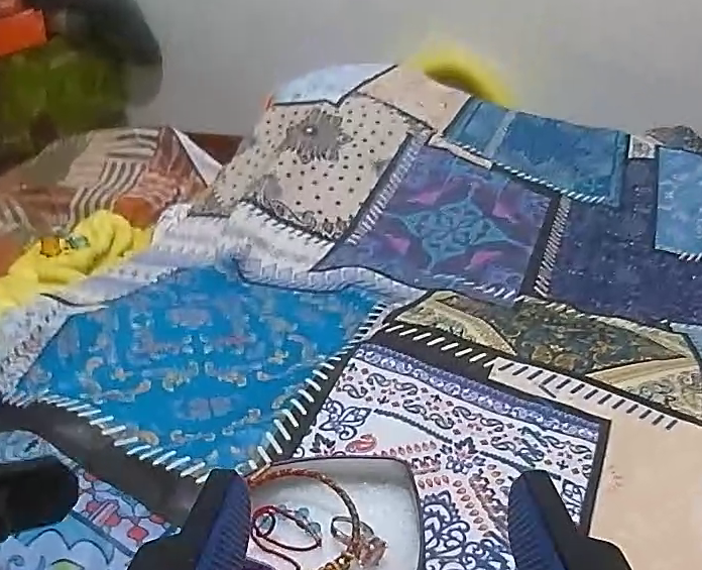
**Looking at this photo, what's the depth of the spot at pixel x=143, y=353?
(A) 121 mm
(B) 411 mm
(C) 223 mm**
B

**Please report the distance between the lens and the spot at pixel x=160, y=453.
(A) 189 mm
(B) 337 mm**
B

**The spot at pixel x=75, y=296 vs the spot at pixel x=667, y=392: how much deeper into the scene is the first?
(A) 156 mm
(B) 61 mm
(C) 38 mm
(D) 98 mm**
A

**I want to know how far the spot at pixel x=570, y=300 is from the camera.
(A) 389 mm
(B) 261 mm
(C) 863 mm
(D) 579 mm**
D

